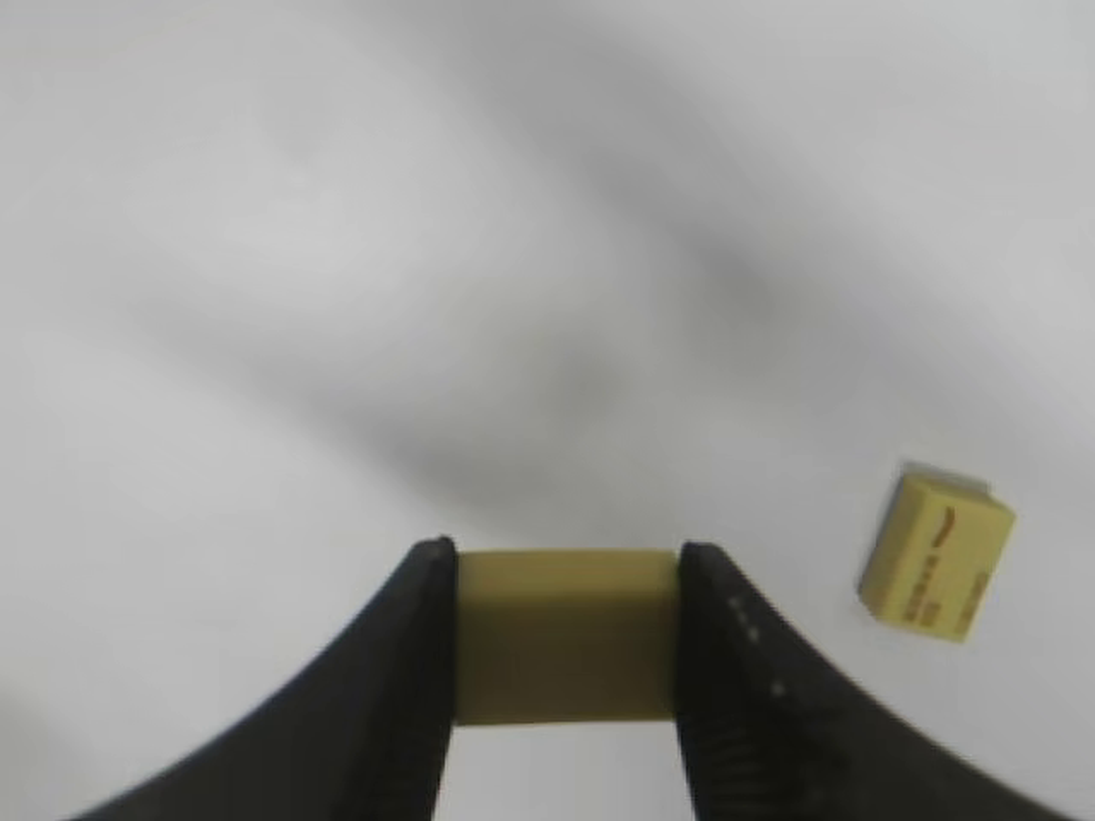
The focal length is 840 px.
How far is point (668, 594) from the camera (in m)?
0.110
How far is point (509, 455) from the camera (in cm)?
17.8
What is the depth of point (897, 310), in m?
0.175
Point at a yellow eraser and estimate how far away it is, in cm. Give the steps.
Location: (565, 638)
Edge pixels: (457, 637), (674, 637)
Span in the image = 674 - 457 = 217 px
Actual span ≈ 2.8 cm
Distance from the camera = focal length · actual span / span in the image = 840 · 2.8 / 217 = 10.8 cm
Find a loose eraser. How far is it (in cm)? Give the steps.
Location: (933, 551)
Edge pixels: (906, 630), (966, 477)
Span in the image = √((966 - 906)² + (630 - 477)²) = 164 px
Actual span ≈ 3.6 cm
Distance from the camera = focal length · actual span / span in the image = 840 · 3.6 / 164 = 18.4 cm
